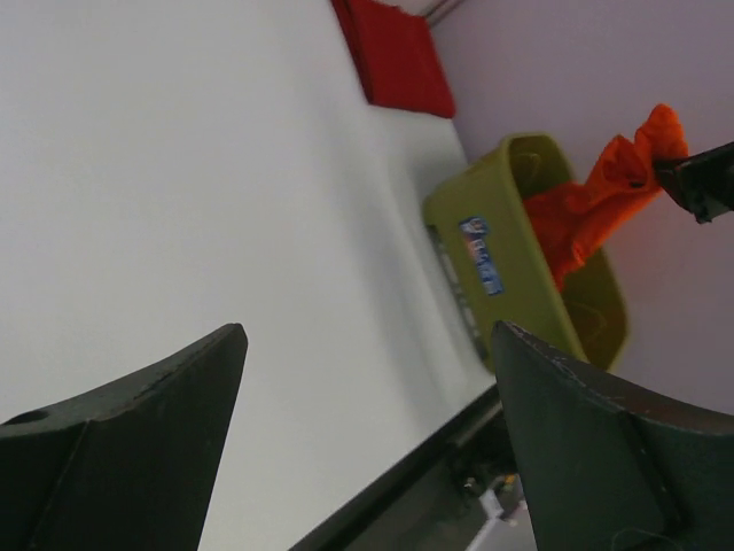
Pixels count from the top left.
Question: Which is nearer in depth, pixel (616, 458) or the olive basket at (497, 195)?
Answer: pixel (616, 458)

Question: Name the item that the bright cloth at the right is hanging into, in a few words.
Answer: an olive-green bin

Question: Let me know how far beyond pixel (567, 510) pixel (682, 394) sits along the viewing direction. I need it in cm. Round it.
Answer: 67

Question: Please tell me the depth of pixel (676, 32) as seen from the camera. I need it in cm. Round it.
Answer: 67

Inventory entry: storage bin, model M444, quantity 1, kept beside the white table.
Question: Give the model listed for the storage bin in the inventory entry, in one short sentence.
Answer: The storage bin's model is M444.

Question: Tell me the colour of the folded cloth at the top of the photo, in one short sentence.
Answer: The folded cloth is red.

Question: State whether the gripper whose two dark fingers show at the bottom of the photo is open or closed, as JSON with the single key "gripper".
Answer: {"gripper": "open"}

